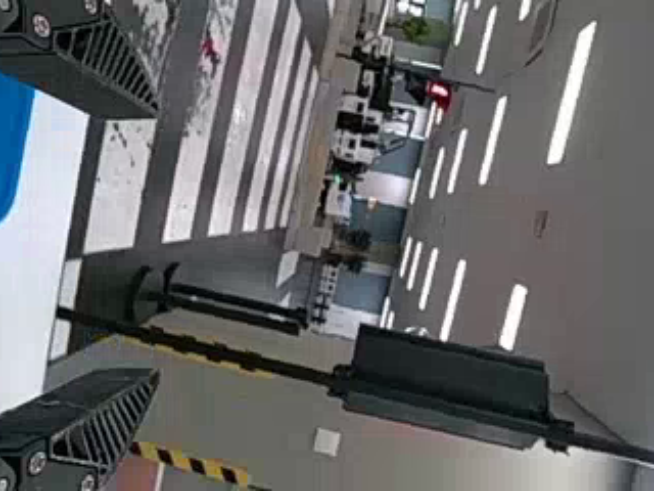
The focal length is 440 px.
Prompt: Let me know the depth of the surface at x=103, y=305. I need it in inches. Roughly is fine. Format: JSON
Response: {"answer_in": 80}

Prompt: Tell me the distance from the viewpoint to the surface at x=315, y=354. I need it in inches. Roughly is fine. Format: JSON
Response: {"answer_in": 102}

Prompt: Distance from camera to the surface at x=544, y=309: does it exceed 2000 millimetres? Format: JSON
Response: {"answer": true}

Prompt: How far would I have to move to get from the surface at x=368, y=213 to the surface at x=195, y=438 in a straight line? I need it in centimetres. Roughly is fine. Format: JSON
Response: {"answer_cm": 1167}

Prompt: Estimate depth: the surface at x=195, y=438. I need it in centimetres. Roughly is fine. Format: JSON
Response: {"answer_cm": 236}

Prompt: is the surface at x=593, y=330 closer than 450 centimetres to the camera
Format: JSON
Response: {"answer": true}

